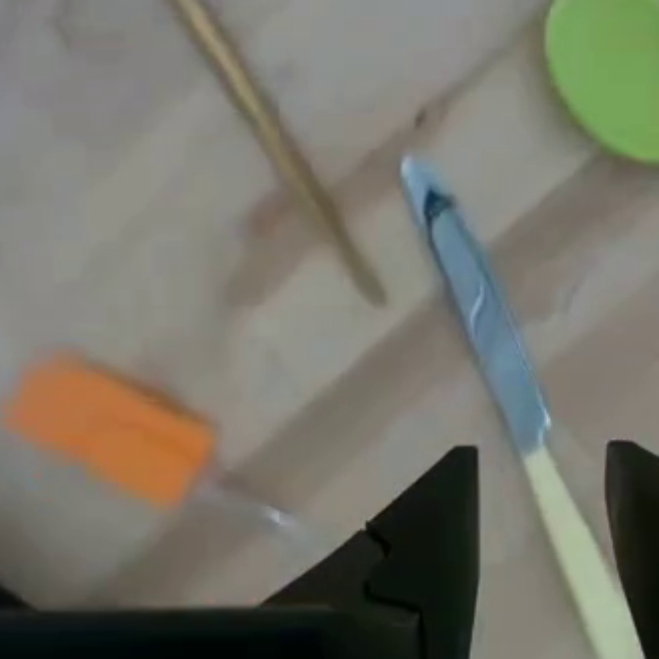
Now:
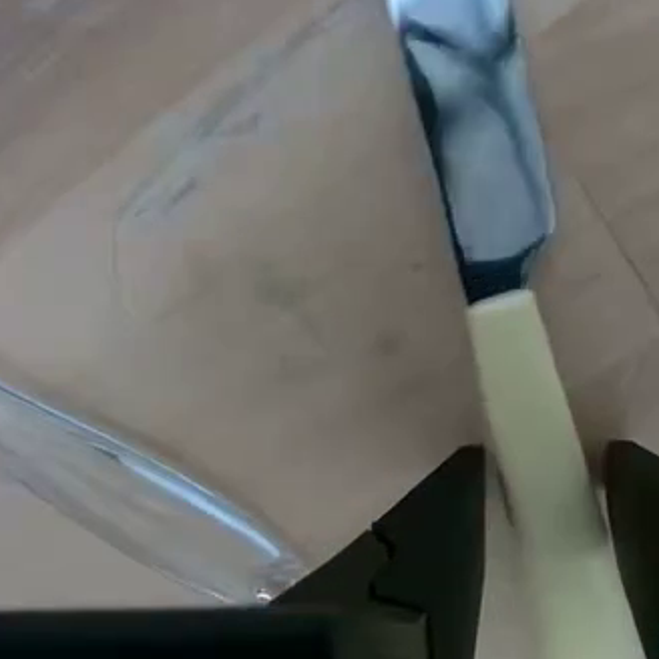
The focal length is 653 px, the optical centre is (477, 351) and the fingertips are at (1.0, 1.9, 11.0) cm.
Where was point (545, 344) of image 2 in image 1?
[564, 489]
